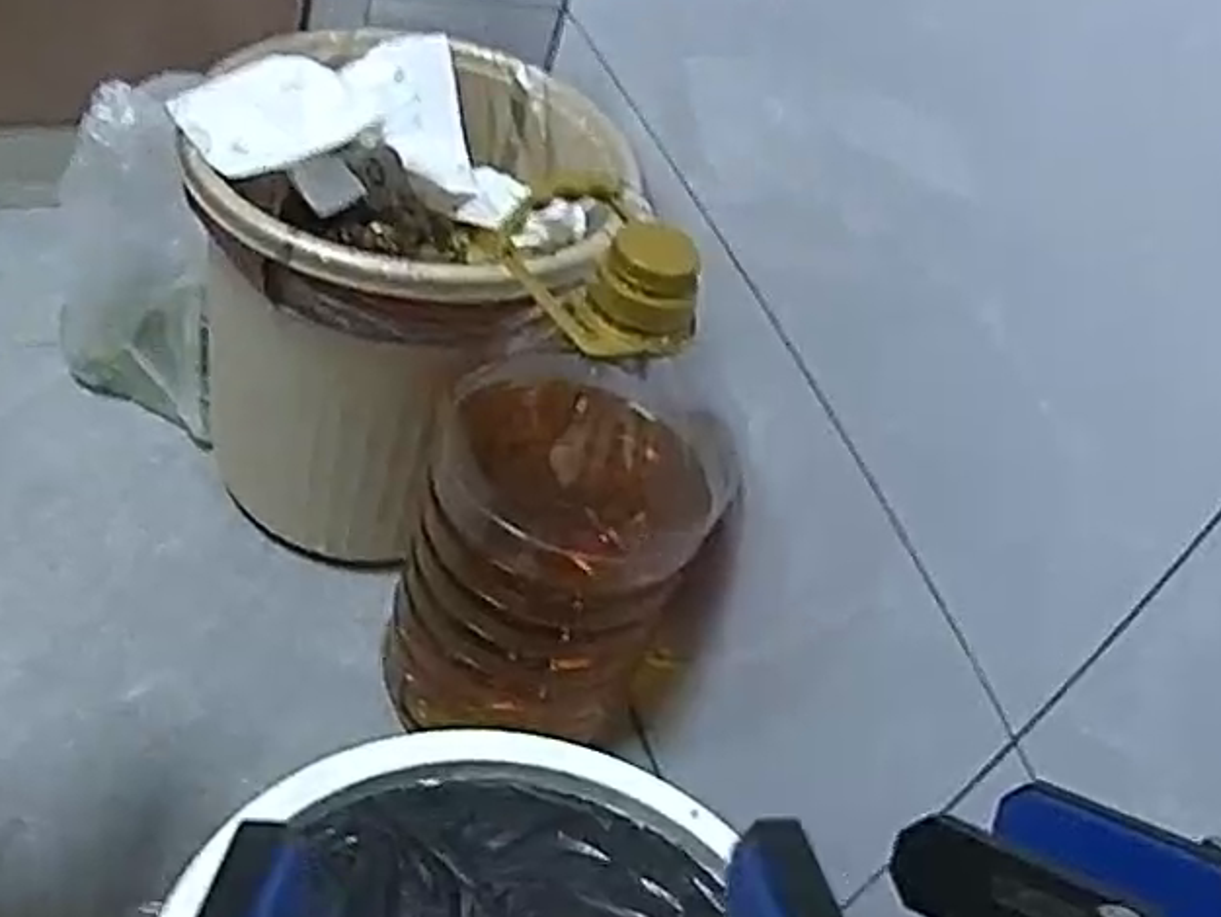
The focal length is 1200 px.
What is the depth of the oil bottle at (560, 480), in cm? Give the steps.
Physical size ~ 15.0 cm
Edges: (434, 449), (720, 519)
Size in the image = sqrt((720 - 434)**2 + (519 - 449)**2) = 294 px
Distance = focal length * physical size / size in the image = 1200 * 15.0 / 294 = 61.2 cm
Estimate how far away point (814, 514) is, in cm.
57.0
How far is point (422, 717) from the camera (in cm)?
70.8
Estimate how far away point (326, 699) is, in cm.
74.0
